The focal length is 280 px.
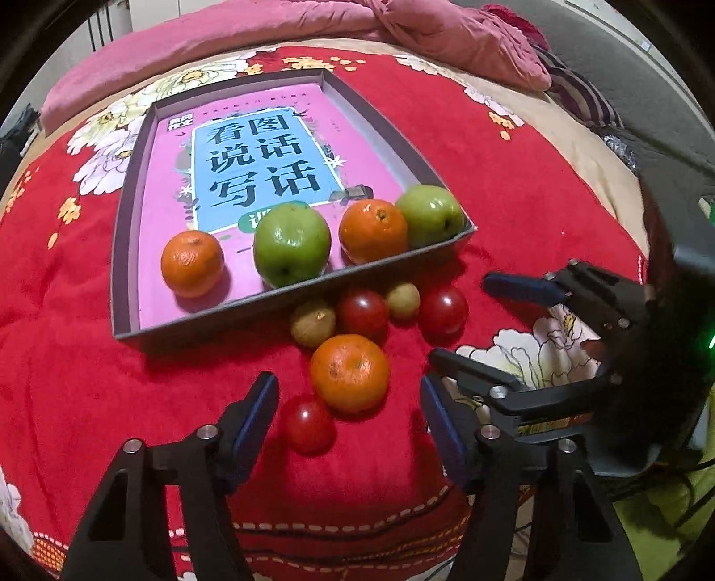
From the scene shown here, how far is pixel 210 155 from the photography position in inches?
7.88

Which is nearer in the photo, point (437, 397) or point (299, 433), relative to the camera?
point (437, 397)

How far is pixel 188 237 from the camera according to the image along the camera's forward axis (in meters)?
0.131

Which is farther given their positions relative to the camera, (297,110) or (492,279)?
(297,110)

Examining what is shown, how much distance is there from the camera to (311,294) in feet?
0.476

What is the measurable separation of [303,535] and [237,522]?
1.43 inches

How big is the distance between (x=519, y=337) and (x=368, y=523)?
0.156m

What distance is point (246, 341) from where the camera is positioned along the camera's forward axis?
0.488 feet

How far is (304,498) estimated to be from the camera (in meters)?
0.119

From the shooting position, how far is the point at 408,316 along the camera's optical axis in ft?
0.542

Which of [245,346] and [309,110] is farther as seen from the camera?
[309,110]

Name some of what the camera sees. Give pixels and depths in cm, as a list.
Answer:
- grey box tray (223, 308): 12.0 cm

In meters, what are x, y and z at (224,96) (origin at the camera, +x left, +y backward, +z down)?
(0.159, -0.242, -0.261)

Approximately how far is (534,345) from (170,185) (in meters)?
0.316

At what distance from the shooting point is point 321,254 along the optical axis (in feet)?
0.454

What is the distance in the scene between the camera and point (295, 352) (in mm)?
152

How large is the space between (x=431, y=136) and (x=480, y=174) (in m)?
0.071

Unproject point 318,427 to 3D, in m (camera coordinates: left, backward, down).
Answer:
(0.017, -0.127, 0.061)
